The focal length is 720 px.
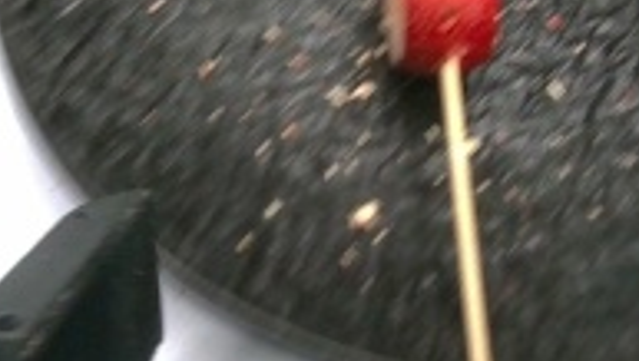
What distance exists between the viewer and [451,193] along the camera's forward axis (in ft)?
0.482

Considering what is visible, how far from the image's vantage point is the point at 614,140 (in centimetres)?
15.7

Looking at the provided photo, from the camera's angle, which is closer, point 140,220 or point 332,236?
point 140,220

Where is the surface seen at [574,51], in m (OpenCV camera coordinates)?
(0.060, -0.030, 0.167)

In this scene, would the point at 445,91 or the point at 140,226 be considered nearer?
the point at 140,226

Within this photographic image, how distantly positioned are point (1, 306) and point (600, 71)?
0.464ft

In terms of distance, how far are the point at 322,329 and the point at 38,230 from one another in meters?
0.066

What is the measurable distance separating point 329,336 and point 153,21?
7.7cm

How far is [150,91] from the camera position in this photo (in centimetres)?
14.5

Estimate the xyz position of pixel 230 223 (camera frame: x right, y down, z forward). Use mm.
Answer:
(-16, 8, 132)

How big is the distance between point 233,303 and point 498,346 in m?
0.047

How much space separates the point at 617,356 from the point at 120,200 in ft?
0.295

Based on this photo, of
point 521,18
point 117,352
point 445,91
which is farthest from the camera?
point 521,18

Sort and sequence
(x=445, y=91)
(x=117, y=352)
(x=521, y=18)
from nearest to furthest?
(x=117, y=352) < (x=445, y=91) < (x=521, y=18)

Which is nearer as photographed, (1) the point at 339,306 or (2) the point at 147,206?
(2) the point at 147,206

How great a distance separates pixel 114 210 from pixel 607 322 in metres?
0.091

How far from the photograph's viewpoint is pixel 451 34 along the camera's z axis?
14.4cm

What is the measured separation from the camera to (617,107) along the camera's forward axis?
0.528 feet

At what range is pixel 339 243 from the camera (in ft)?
0.445

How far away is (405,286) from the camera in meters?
0.132

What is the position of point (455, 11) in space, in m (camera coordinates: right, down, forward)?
(0.027, -0.033, 0.143)

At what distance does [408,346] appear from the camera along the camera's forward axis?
12.3 cm

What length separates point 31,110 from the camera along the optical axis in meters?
0.133
